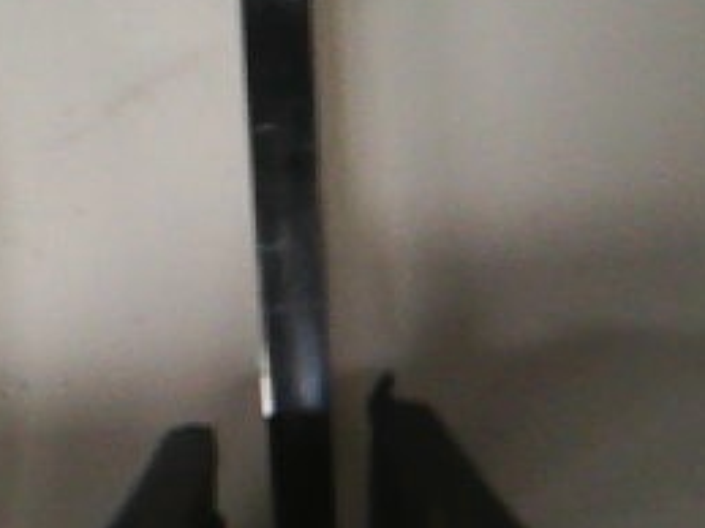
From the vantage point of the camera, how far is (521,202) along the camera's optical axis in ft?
0.410

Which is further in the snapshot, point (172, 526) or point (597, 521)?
point (597, 521)

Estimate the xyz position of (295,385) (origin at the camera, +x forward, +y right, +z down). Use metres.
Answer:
(0.127, -0.005, 0.011)

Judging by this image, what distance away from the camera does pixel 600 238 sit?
4.89 inches

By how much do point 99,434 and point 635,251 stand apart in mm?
54

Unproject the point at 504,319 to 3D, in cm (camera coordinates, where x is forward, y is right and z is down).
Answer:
(12.6, 1.4, 0.5)

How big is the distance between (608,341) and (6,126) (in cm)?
6.1

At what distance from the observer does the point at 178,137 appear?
0.420ft

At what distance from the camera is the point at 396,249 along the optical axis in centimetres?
12.7

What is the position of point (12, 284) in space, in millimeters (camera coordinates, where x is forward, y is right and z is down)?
(132, -34, 2)

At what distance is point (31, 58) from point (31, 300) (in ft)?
0.078

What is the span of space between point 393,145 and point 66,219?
3.3cm

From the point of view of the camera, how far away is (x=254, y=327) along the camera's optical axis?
129mm

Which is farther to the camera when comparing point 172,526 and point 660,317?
point 660,317

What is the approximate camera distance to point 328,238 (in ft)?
0.418

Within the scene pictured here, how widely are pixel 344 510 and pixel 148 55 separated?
0.047 metres

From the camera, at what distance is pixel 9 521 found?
5.28 inches

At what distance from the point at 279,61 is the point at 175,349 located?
30mm

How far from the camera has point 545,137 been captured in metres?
0.124

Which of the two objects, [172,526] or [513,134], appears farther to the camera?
[513,134]

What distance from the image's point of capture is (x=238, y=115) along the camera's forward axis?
12.7 cm
